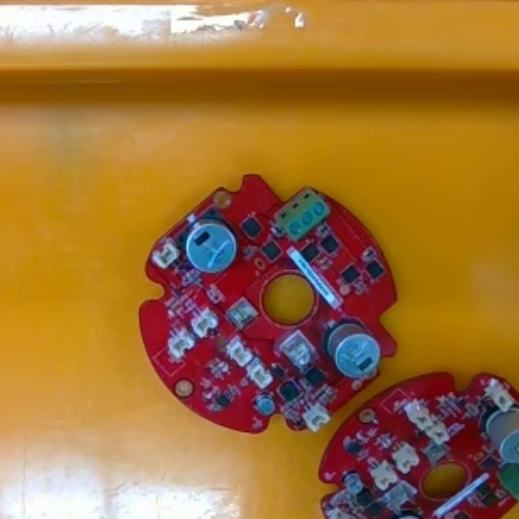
Operator: Compared to 5.8 cm, is the circuit board at <211, 334> wider?
Robot: Yes.
